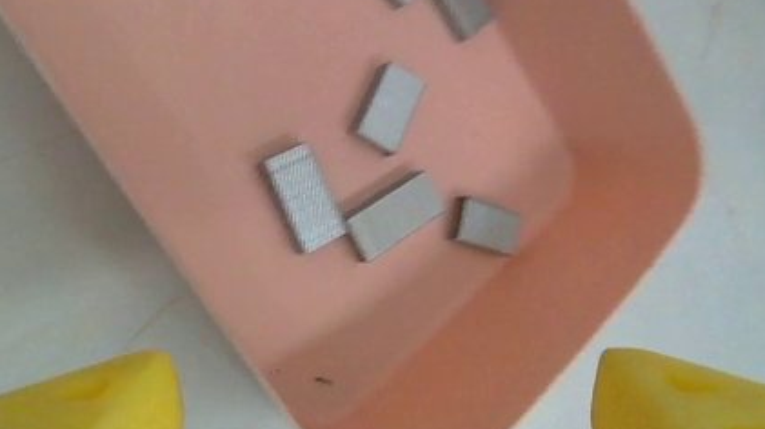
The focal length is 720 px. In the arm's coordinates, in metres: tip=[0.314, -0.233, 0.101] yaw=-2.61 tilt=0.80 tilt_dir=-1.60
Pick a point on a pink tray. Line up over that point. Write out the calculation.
Pink tray: pixel (195, 66)
Going straight down, the gripper lands at: (211, 335)
Offset right in the image ≈ -0.008 m
Offset up in the image ≈ 0.064 m
Image right, in the arm's axes = (cos(yaw), sin(yaw)) = (cos(-2.61), sin(-2.61)) = (-0.862, -0.507)
Image up, in the arm's axes = (-sin(yaw), cos(yaw)) = (0.507, -0.862)
Move = offset right * image right + offset up * image up = -0.008 * (-0.862, -0.507) + 0.064 * (0.507, -0.862) = (0.039, -0.051) m
New position = tip + move = (0.314, -0.233) + (0.039, -0.051) = (0.353, -0.284) m
Distance to move = sqrt(0.039^2 + (-0.051)^2) = 0.064 m
Already lined up (within 0.02 m)? 0.064 >= 0.02, so no
